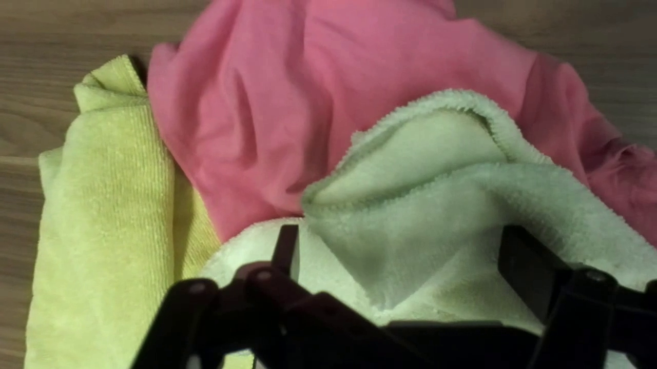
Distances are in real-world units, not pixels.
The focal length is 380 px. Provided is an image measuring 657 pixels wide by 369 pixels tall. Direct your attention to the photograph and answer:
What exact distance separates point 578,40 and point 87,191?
270mm

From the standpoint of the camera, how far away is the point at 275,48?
17.2cm

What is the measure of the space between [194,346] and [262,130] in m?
0.11

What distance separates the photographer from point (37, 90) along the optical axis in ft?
0.81

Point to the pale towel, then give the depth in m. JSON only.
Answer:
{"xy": [441, 215], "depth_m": 0.148}

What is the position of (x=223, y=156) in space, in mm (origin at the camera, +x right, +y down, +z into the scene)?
(-62, -17, 218)

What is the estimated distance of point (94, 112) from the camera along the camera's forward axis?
7.77 inches

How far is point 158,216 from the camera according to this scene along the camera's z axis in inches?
8.27

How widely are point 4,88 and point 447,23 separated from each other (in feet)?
0.92

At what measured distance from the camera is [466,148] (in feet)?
0.49

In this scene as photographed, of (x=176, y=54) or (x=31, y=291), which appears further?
(x=31, y=291)

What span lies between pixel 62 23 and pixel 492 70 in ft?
0.84

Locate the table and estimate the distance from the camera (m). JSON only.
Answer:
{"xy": [36, 123], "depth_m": 0.249}

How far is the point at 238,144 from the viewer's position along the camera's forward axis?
0.684 feet

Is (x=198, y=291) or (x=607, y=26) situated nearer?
(x=198, y=291)

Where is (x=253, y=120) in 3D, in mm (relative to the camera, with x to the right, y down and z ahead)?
(-36, -31, 177)

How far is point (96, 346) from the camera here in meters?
0.26

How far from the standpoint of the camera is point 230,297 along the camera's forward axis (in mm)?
112

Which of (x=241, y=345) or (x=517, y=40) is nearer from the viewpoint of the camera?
(x=241, y=345)
